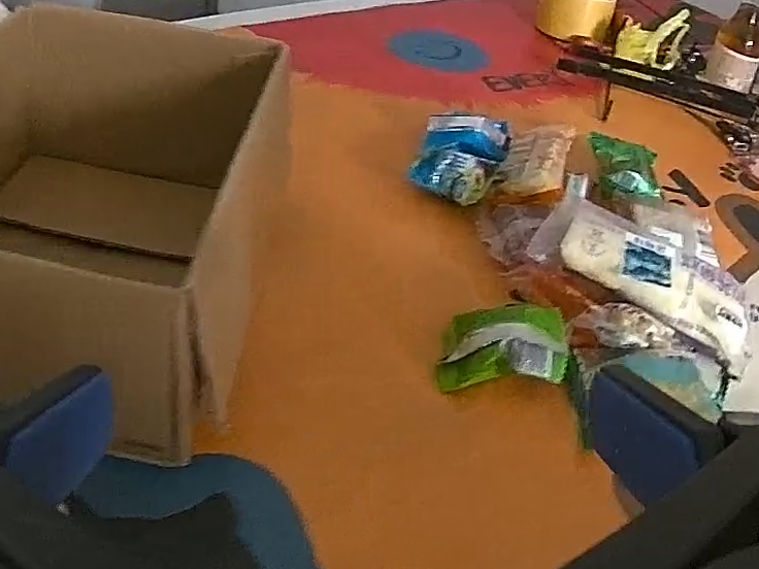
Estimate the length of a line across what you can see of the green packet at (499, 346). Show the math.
Physical size ≈ 3.2 cm
Edges: (497, 307), (502, 375)
Size in the image = sqrt((502 - 497)^2 + (375 - 307)^2) = 68 px
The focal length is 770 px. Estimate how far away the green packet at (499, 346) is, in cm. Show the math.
Distance = focal length * physical size / size in the image = 770 * 3.2 / 68 = 36.2 cm
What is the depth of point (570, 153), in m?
0.55
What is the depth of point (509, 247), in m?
0.42
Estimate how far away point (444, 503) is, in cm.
29.6
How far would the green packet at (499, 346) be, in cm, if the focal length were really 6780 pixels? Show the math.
Distance = focal length * physical size / size in the image = 6780 * 3.2 / 68 = 319.1 cm
